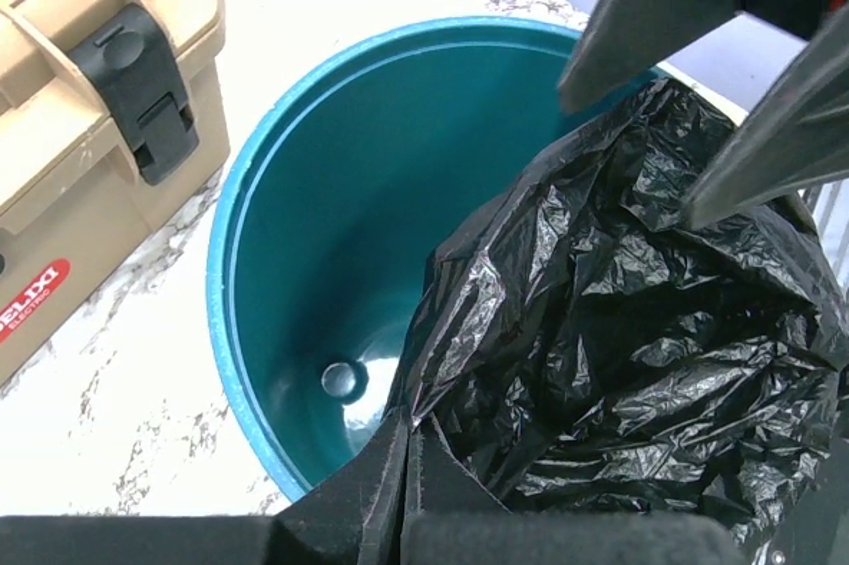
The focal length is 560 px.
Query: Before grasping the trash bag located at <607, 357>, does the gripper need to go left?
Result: No.
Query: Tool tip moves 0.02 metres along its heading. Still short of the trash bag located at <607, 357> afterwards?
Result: Yes.
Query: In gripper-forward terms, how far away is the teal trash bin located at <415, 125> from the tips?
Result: 18.9 centimetres.
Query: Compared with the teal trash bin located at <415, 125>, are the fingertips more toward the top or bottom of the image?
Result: Bottom.
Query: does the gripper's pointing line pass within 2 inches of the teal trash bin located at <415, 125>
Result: Yes.
